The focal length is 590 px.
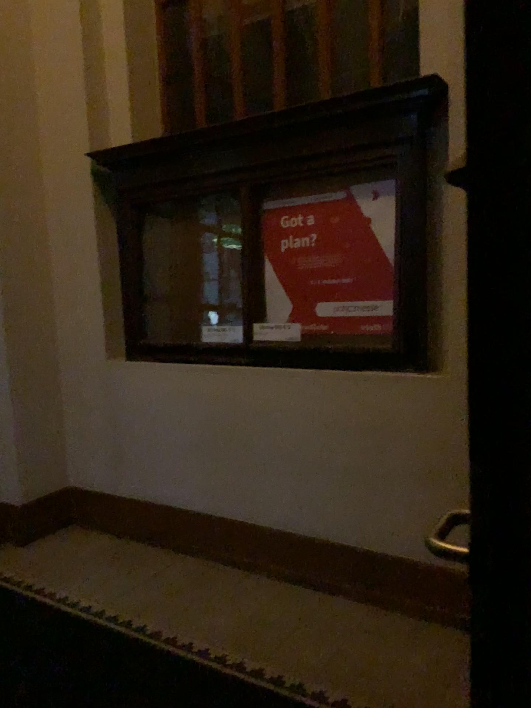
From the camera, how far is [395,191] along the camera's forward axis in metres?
2.33

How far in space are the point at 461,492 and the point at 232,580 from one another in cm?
111

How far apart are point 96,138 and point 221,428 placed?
5.46 feet

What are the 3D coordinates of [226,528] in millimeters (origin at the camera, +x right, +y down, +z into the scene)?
(-183, 888, 2857)

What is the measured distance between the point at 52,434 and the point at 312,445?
1.64 meters

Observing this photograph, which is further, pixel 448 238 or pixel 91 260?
pixel 91 260

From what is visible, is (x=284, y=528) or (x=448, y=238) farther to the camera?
(x=284, y=528)

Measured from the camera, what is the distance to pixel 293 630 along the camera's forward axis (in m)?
2.24

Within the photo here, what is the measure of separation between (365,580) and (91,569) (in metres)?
1.30

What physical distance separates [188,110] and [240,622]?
259cm

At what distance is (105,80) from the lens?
306cm

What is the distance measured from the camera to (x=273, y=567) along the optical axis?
269 centimetres

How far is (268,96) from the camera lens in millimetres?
3127

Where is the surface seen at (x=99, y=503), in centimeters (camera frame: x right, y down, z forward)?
(-93, 89, 331)

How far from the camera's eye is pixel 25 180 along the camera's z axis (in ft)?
10.2

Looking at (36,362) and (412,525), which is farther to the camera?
(36,362)

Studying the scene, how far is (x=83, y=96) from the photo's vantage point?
309 cm

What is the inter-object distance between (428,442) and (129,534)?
1.75 m

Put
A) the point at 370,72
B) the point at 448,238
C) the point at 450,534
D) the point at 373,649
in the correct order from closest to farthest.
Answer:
the point at 450,534, the point at 373,649, the point at 448,238, the point at 370,72

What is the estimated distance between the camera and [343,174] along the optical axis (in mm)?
2428

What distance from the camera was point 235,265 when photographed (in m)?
2.82

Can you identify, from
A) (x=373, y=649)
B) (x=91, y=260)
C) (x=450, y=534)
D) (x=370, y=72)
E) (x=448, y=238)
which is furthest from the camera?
(x=91, y=260)

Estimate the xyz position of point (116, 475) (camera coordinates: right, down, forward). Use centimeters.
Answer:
(-83, 72, 327)
